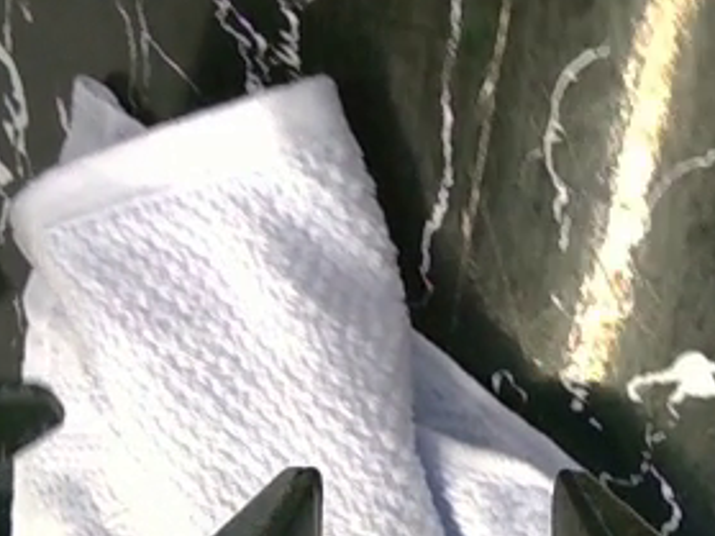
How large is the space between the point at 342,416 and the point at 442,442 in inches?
0.86

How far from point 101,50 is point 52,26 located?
1.9 cm

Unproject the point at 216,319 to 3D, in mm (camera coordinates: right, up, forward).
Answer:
(-30, -11, 219)

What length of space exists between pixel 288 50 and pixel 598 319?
0.091m

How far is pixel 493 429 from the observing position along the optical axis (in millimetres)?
211

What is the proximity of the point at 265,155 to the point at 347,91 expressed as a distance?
0.082ft

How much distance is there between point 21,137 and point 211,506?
0.136 metres

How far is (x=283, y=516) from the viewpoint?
0.398 feet

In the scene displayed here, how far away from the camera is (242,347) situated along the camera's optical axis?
21.6 centimetres

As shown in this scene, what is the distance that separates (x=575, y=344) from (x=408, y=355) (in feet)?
0.119

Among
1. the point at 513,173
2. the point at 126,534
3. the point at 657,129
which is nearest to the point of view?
the point at 657,129

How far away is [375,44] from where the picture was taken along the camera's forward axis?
0.705ft

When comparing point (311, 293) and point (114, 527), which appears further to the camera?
point (114, 527)

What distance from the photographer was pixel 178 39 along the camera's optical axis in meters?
0.250

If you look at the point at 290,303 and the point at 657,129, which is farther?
the point at 290,303

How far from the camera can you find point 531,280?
207 mm

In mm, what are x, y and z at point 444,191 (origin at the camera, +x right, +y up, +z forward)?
(19, 16, 214)

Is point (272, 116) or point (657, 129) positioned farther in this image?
point (272, 116)

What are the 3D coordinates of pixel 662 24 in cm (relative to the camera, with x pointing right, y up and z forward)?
(5.3, 4.2, 17.5)

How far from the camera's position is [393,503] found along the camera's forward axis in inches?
8.07

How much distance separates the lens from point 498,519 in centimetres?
20.0

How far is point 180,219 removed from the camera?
0.728 ft

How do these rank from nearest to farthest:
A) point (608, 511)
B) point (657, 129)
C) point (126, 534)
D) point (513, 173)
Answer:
point (608, 511) → point (657, 129) → point (513, 173) → point (126, 534)
